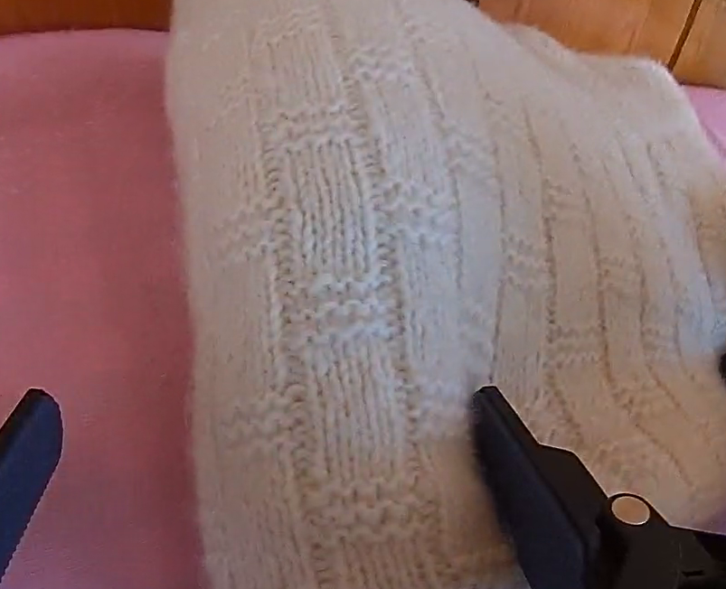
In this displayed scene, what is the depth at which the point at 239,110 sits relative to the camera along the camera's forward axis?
108mm

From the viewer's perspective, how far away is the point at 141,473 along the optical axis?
0.117 m

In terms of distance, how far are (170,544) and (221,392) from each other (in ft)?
0.147

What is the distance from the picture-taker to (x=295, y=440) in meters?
0.090

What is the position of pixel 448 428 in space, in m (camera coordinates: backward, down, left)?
(-0.101, 0.025, -0.016)

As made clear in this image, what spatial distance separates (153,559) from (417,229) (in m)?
0.088

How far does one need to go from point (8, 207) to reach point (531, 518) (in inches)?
6.95

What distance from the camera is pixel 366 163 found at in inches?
4.17

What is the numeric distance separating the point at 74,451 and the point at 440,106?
0.116m

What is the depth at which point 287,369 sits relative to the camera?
0.092 m

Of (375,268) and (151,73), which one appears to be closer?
(375,268)

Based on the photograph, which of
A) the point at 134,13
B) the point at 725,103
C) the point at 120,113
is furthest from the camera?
the point at 725,103

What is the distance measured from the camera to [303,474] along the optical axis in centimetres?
8.8

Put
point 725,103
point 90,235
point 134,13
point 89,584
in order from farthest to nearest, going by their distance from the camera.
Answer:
point 725,103 → point 134,13 → point 90,235 → point 89,584

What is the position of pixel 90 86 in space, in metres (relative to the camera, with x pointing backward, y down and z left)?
(-0.220, -0.095, 0.122)

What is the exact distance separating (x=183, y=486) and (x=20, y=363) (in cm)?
5.4

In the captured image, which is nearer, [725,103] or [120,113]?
[120,113]

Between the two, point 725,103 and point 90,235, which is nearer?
point 90,235

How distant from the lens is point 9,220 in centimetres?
15.4

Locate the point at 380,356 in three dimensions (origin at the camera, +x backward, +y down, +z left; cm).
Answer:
(-9.8, 1.1, -0.3)

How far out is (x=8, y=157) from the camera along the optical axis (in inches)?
6.84

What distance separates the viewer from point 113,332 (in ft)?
0.459

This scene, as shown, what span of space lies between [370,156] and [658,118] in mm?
173
